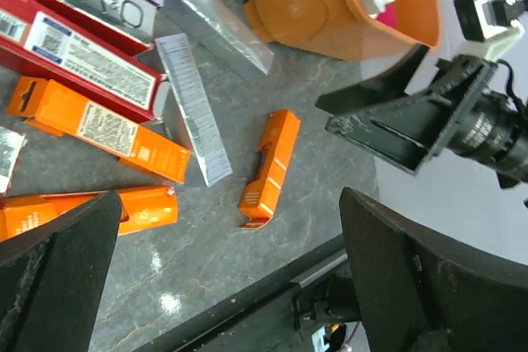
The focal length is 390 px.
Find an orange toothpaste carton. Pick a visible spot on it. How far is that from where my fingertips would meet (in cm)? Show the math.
Where the fingertips would meet: at (228, 198), depth ≈ 14.9 cm
Orange toothpaste carton: at (53, 108), depth ≈ 31.8 cm
Forward = object depth - fingertip depth = 31.8 - 14.9 = 16.9 cm
Right of the fingertips ≈ -14.7 cm
Down from the fingertips ≈ -5.3 cm
Total distance = √(forward² + right² + down²) = √(16.9² + (-14.7)² + (-5.3)²) = 23.0 cm
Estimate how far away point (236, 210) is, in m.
0.51
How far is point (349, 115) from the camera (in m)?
0.32
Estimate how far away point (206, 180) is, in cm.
42.8
